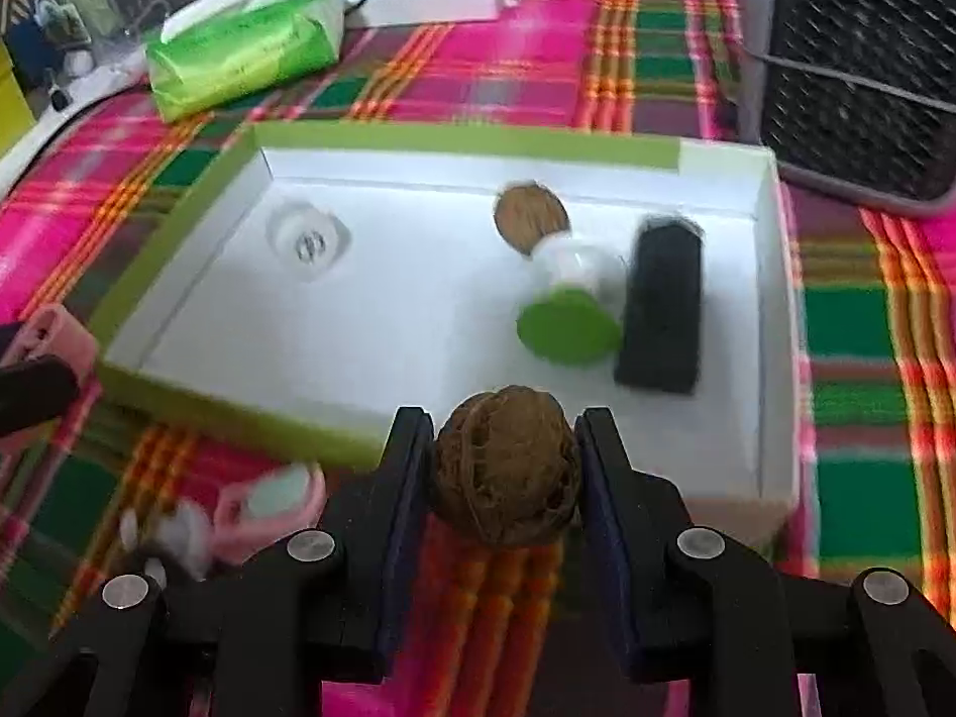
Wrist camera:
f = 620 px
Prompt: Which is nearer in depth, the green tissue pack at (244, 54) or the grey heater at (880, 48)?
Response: grey heater

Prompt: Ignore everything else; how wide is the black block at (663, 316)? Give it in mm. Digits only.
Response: 25

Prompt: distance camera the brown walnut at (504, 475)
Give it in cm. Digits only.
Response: 10.1

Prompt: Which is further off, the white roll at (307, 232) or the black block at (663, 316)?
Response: white roll

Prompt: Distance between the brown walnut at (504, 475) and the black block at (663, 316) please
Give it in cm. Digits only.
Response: 10.7

